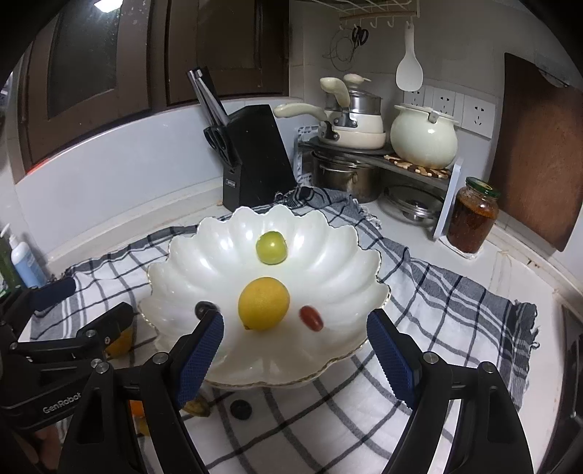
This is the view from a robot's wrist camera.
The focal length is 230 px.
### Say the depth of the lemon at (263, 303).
22.4 cm

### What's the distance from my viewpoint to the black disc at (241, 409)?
16.9 cm

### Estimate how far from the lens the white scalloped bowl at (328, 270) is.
32.0 cm

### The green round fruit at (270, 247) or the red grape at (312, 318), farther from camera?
the green round fruit

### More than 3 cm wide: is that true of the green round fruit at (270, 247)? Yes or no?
yes

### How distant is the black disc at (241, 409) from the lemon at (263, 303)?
11.2 cm

